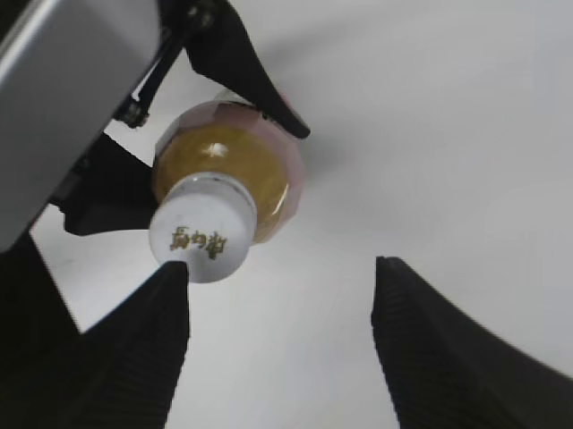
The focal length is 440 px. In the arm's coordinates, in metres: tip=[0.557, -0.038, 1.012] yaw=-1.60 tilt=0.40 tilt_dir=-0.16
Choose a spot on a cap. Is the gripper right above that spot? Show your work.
Cap: at (200, 242)
Going straight down, the gripper lands at: (262, 222)
Gap right in the picture ≈ -0.023 m
Gap up in the picture ≈ 0.012 m, ignoring height (the point only appears below the landing spot because of the viewpoint)
Picture right, in the arm's axes = (cos(yaw), sin(yaw)) = (cos(-1.60), sin(-1.60)) = (-0.029, -1.000)
Picture up, in the arm's axes = (-sin(yaw), cos(yaw)) = (1.000, -0.029)
Move = gap right × picture right + gap up × picture up = -0.023 × (-0.029, -1.000) + 0.012 × (1.000, -0.029) = (0.013, 0.023) m
New position = tip + move = (0.557, -0.038) + (0.013, 0.023) = (0.570, -0.015) m
Distance to move = √(0.013² + 0.023²) = 0.026 m
Lined up (within 0.02 m)? 0.026 ≥ 0.02, so no
